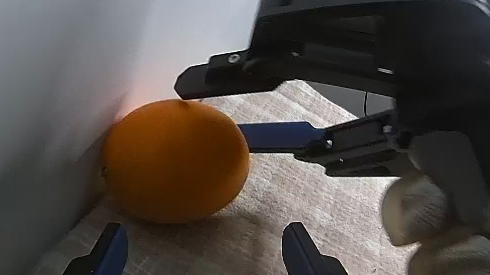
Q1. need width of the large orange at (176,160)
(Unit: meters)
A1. 0.070

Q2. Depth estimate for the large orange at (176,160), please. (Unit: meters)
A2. 0.134

